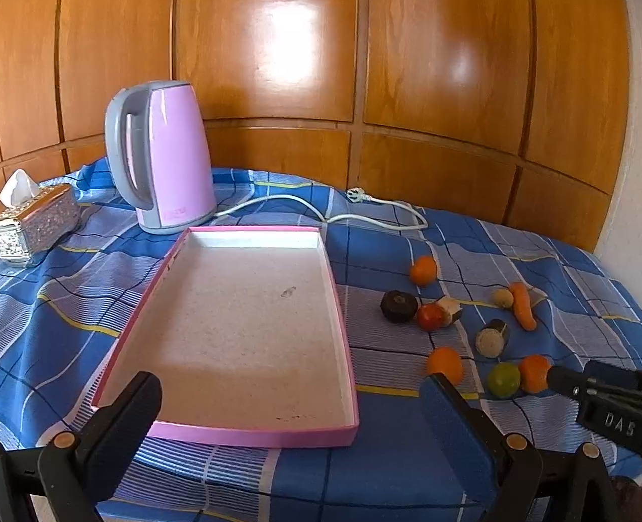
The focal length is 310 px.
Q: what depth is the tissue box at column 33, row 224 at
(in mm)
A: 342 mm
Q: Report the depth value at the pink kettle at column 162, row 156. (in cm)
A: 38.8 cm
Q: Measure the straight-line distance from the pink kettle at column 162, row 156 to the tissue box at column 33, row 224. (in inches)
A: 10.3 in
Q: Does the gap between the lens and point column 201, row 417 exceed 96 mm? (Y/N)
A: Y
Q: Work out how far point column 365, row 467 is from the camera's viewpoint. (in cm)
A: 17.1 cm
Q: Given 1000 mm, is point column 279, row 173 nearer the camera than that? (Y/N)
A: Y
